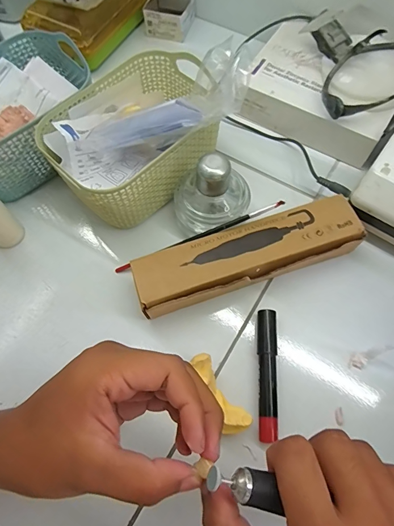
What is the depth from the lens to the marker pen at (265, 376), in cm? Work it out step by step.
Opposite edges: (266, 308), (268, 443)
Physical size across the view ≈ 11.6 cm
Size in the image = √((268 − 266)² + (443 − 308)²) = 135 px
Focal length ≈ 350 px
Distance = focal length × physical size / size in the image = 350 × 11.6 / 135 = 30.1 cm
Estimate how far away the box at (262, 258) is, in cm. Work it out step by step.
Opposite edges: (137, 294), (360, 219)
Physical size across the view ≈ 22.4 cm
Size in the image = √((360 − 137)² + (294 − 219)²) = 235 px
Distance = focal length × physical size / size in the image = 350 × 22.4 / 235 = 33.4 cm
